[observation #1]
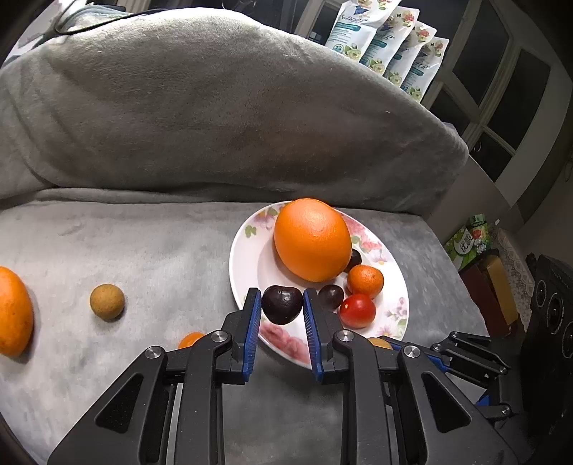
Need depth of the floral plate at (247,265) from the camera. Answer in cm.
17.6
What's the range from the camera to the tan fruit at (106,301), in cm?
11.4
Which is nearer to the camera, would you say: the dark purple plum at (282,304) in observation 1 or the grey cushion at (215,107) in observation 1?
dark purple plum
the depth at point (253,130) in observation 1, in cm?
18.6
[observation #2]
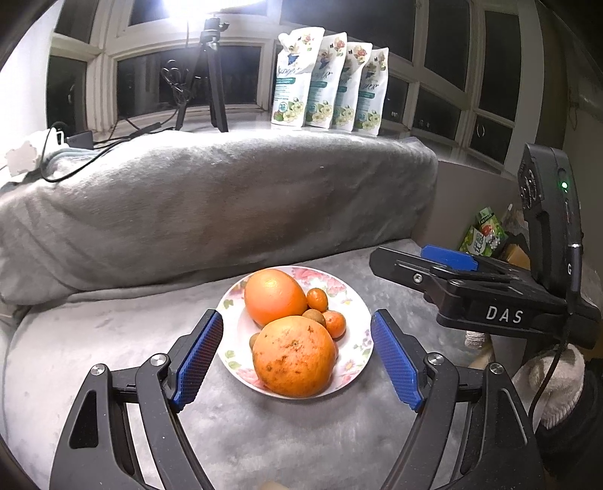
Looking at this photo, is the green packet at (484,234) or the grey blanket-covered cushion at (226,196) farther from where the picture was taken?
green packet
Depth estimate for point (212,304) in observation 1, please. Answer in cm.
16.6
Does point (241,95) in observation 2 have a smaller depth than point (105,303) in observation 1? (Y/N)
N.
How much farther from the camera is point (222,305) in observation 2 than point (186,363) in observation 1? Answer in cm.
19.0
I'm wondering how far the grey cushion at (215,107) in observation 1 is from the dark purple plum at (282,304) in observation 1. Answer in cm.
16.3
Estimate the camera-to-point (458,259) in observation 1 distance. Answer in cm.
58.9
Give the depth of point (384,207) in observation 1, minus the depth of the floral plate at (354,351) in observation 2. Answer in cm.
11.6
